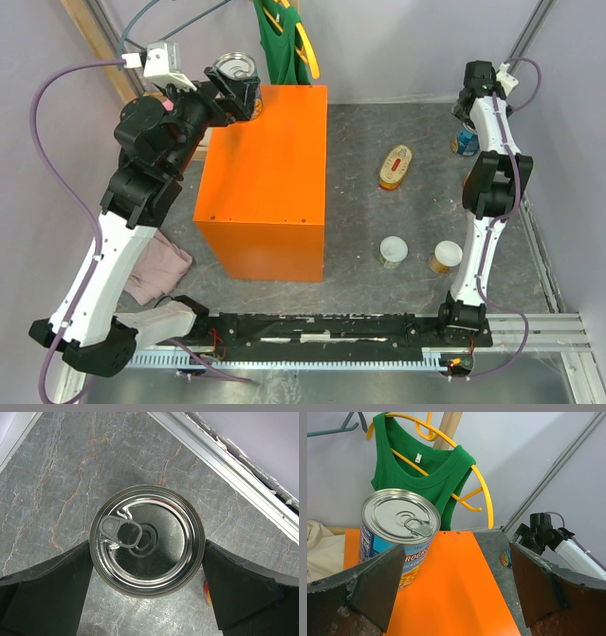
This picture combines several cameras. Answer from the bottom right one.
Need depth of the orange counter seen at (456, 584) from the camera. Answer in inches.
11.6 inches

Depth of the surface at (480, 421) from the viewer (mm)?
534 millimetres

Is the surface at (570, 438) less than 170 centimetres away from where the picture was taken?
Yes

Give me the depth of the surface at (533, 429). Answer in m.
0.635 metres

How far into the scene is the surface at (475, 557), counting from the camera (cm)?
35.1 centimetres

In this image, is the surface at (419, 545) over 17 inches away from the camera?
No

